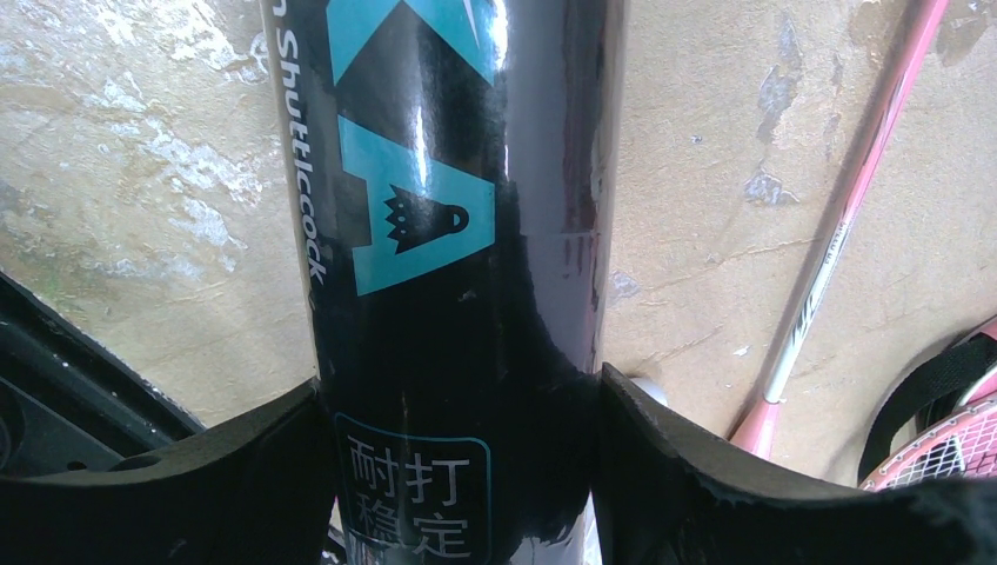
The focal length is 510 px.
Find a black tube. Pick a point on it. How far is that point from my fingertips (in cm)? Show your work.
Where the fingertips would meet: pixel (479, 373), depth ≈ 14.8 cm
Black tube: pixel (448, 99), depth ≈ 8.2 cm
Ahead = object depth - fingertip depth = 8.2 - 14.8 = -6.6 cm
Right of the fingertips ≈ -0.2 cm
Down from the fingertips ≈ -5.5 cm
Total distance = √(ahead² + right² + down²) = √((-6.6)² + (-0.2)² + (-5.5)²) = 8.6 cm
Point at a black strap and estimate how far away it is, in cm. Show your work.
Pixel: (954, 370)
Opposite edges: (903, 380), (934, 421)
Apparent size = √((934 - 903)² + (421 - 380)²) = 51 px
Real size ≈ 2.8 cm
Depth = focal length × real size / apparent size = 510 × 2.8 / 51 = 28.0 cm
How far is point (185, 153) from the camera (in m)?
0.15
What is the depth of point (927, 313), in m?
0.26
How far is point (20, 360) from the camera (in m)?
0.17
